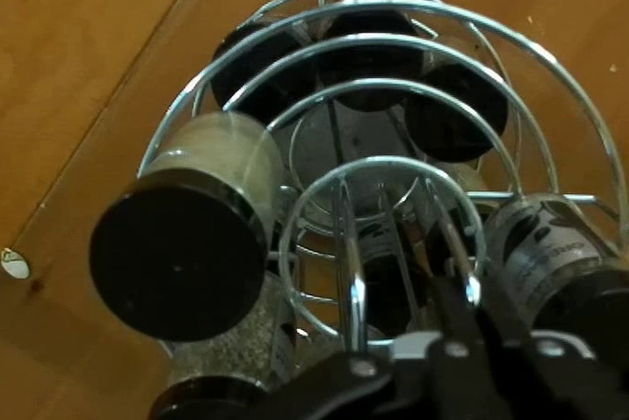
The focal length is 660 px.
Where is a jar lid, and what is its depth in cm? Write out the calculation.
Position in the image: (177, 238)
Edges: (110, 207), (251, 307)
Size in the image = sqrt((251 - 110)**2 + (307 - 207)**2) = 173 px
Actual size ~ 4.6 cm
Depth = focal length * actual size / size in the image = 660 * 4.6 / 173 = 17.5 cm
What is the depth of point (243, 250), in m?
0.178
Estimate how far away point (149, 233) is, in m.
0.176
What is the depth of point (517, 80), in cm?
37.4
